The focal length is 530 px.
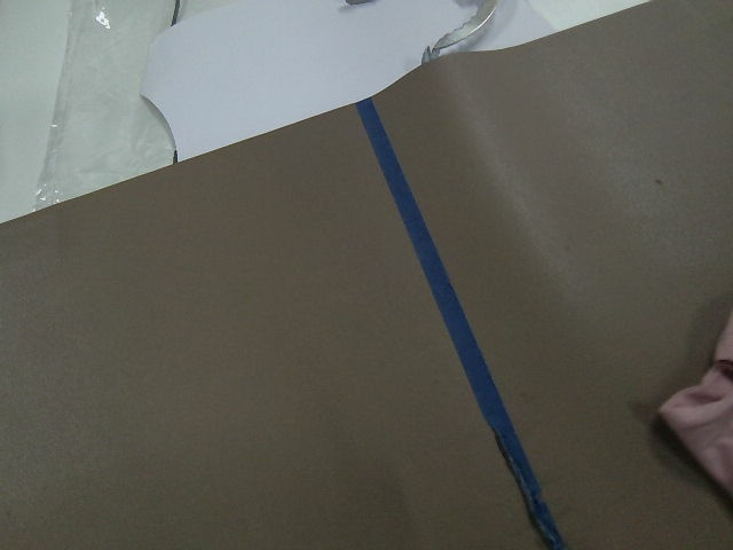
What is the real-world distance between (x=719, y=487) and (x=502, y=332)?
10.2cm

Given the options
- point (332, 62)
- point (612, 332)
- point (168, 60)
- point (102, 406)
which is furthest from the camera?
point (168, 60)

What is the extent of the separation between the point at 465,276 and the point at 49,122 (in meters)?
0.45

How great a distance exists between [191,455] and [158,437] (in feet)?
0.06

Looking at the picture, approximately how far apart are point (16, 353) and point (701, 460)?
326mm

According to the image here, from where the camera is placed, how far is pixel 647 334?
23.5 cm

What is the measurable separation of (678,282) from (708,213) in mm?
42

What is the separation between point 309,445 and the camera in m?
0.24

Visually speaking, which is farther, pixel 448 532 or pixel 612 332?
pixel 612 332

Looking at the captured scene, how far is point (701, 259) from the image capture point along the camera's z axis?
0.808 ft

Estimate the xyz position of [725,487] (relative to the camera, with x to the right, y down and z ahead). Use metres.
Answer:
(0.139, 0.081, 0.205)

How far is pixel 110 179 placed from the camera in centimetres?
45.7

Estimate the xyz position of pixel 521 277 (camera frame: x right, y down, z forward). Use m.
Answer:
(0.074, 0.000, 0.255)

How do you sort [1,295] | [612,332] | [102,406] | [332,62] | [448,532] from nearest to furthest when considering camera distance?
1. [448,532]
2. [612,332]
3. [102,406]
4. [1,295]
5. [332,62]

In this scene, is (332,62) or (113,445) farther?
(332,62)

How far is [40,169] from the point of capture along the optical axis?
0.47 metres

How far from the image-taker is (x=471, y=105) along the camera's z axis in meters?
0.30

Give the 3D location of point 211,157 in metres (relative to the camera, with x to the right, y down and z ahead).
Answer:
(-0.092, -0.072, 0.317)

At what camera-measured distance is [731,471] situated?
0.21 metres

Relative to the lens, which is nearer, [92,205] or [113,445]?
[113,445]

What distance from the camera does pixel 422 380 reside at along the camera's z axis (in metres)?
0.24

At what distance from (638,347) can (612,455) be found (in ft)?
0.16

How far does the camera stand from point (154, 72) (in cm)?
50.5
